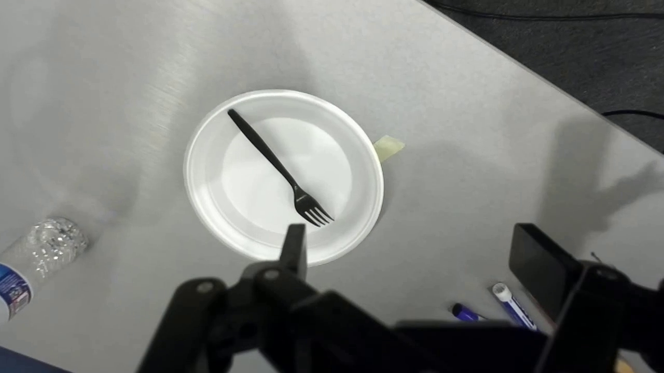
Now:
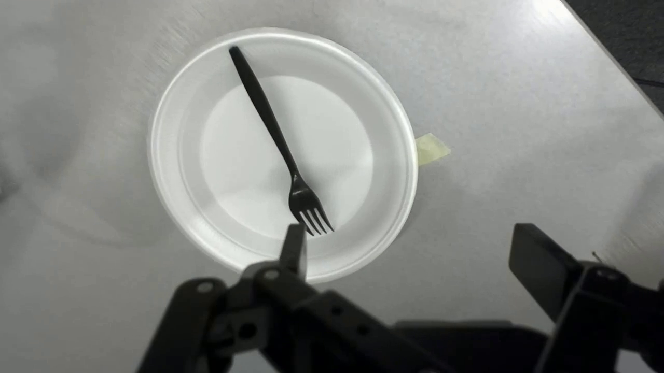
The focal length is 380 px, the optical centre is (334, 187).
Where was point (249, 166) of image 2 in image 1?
[260, 186]
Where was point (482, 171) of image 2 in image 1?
[432, 154]
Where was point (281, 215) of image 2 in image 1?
[290, 216]
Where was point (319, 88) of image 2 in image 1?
[297, 121]
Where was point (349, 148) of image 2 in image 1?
[329, 159]
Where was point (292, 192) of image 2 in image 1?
[296, 199]
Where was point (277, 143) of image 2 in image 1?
[276, 166]
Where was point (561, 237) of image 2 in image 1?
[505, 190]
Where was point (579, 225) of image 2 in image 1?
[516, 178]
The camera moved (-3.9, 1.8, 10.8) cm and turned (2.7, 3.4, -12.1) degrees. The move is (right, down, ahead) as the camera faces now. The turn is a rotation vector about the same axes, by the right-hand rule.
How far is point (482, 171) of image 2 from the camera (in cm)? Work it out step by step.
In image 1: (432, 154)
Lens distortion: small
Corrected for the turn = (432, 154) rotated by (-2.7, -3.4, 12.1) degrees = (411, 191)
Shift in x = 411 - 482 = -71 px
Pixels from centre = 411 - 334 = 77 px
Depth = (focal length * move right - pixels from centre * move ahead) / shift = (380 * (-3.9) - 77 * 10.8) / (-71) = (-1482 - 831.6) / (-71) = -2313.6 / (-71) = 32.6 cm
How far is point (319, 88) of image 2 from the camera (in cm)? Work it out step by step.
In image 1: (297, 121)
Lens distortion: small
Corrected for the turn = (297, 121) rotated by (-2.7, -3.4, 12.1) degrees = (287, 130)
Shift in y = 130 - 88 = 42 px
Pixels from centre = 130 - 187 = -57 px
Depth = (focal length * move down - pixels from centre * move ahead) / shift = (380 * 1.8 - (-57) * 10.8) / 42 = (684 - (-615.6)) / 42 = 1299.6 / 42 = 30.9 cm
